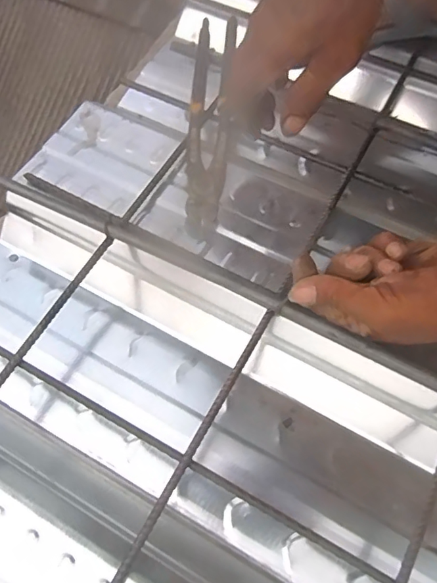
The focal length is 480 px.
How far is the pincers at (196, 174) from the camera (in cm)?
44.0
